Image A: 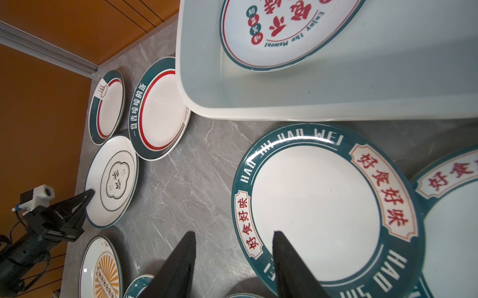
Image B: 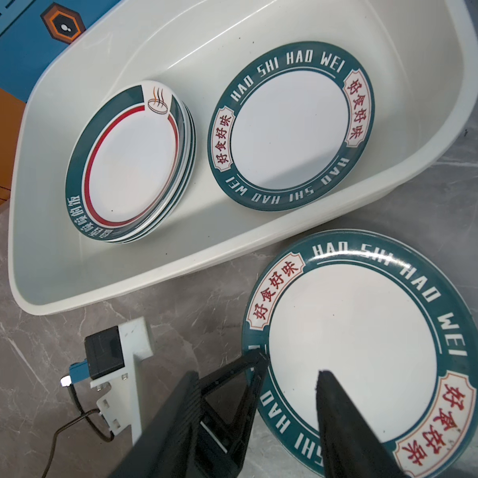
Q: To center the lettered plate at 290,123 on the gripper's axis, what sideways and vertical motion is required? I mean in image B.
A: 4.1 centimetres to the right, then 5.4 centimetres up
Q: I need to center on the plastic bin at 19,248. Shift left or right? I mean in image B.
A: left
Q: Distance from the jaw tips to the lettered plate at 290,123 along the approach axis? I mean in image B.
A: 24.9 centimetres
